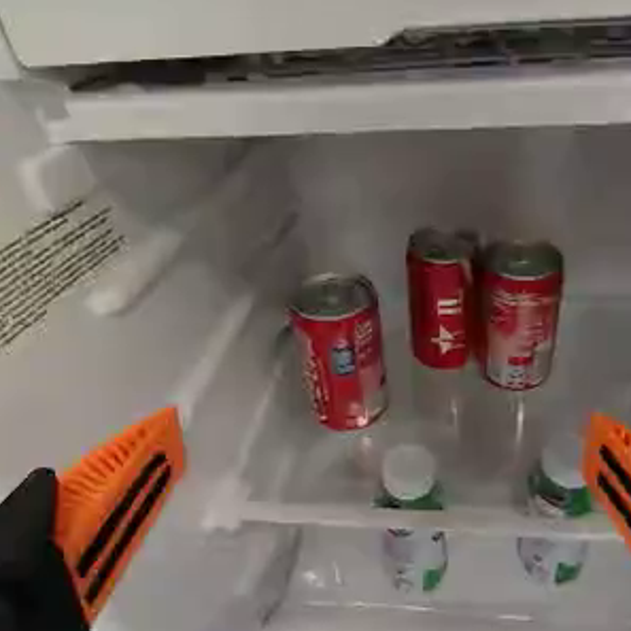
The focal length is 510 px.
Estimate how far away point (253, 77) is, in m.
0.18
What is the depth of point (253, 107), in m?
0.18
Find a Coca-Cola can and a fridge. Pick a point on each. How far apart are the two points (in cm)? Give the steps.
Coca-Cola can: pixel (523, 273), depth: about 33.5 cm
Fridge: pixel (192, 39), depth: about 15.9 cm
Difference across the image: about 16.2 cm
Depth difference = 33.5 - 15.9 = 17.6 cm
Total distance = sqrt(difference across the image^2 + depth difference^2) = sqrt(16.2^2 + 17.6^2) = 23.9 cm
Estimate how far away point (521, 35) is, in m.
0.17
